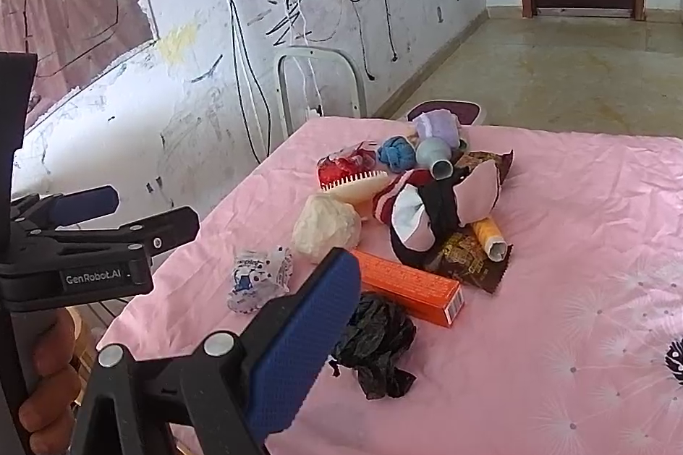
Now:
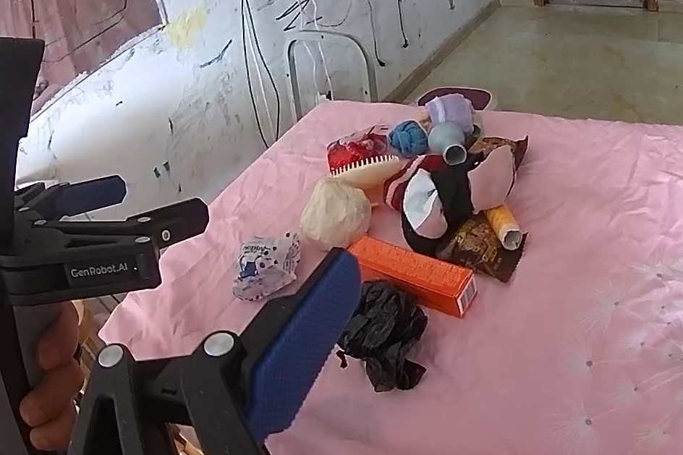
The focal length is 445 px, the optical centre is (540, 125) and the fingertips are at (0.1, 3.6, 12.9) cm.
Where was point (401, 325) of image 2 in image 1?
[390, 334]
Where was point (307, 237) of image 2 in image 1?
[298, 251]
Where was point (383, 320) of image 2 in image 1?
[373, 330]
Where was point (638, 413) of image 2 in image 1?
[621, 417]
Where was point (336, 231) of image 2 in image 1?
[327, 245]
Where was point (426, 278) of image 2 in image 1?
[413, 289]
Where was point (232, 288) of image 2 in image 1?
[227, 301]
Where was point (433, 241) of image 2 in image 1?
[420, 253]
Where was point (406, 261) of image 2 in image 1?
[394, 273]
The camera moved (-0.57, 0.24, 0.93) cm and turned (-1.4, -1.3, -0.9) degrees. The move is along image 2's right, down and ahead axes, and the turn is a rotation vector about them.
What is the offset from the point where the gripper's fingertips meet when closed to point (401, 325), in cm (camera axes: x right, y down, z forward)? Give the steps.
In image 1: (390, 334)
Lens distortion: too large to triangulate
Estimated depth ≈ 22.0 cm
Right of the camera ≈ -7.7 cm
Down from the camera ≈ 11.0 cm
Offset = (right, down, depth) - fingertips = (-7.7, 11.0, 22.0) - (0.1, 3.6, 12.9) = (-7.8, 7.4, 9.1) cm
Between the fingers? no
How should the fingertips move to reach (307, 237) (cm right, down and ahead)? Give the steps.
In image 1: (298, 251)
Lens distortion: too large to triangulate
Estimated depth ≈ 29.6 cm
Right of the camera ≈ -17.6 cm
Down from the camera ≈ 8.4 cm
Offset = (right, down, depth) - fingertips = (-17.6, 8.4, 29.6) - (0.1, 3.6, 12.9) = (-17.7, 4.8, 16.7) cm
Between the fingers? no
